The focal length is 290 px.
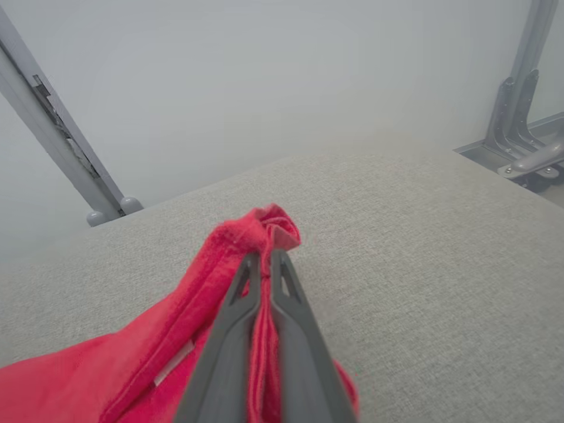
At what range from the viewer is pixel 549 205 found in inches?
9.52

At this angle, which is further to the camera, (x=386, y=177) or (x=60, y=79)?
(x=60, y=79)

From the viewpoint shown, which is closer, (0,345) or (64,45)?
(0,345)

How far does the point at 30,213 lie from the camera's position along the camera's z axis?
54.1 centimetres

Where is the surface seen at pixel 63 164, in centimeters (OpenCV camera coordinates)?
(-41.0, -8.9, 52.1)

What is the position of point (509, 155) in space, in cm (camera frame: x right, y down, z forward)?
(58.1, -14.3, 78.5)

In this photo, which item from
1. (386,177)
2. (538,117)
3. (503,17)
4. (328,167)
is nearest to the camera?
(386,177)

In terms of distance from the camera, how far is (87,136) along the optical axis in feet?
1.69

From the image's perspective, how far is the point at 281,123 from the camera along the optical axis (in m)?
0.62

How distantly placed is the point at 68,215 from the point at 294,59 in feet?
1.79

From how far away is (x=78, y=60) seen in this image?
452 mm

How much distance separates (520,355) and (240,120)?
1.789 feet

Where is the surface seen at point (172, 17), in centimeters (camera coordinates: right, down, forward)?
(-17.3, -30.4, 46.3)

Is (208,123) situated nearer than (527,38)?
Yes

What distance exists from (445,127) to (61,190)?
87.5cm

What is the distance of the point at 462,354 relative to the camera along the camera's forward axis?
0.16m

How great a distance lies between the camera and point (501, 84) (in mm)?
727

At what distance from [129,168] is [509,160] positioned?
916mm

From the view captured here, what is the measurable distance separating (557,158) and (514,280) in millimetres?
746

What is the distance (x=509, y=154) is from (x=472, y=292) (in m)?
0.78

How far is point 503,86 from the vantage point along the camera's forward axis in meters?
0.72

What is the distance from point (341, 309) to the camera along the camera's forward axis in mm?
187

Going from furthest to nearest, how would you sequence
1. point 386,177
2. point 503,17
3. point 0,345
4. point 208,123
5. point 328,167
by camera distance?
point 503,17 → point 208,123 → point 328,167 → point 386,177 → point 0,345
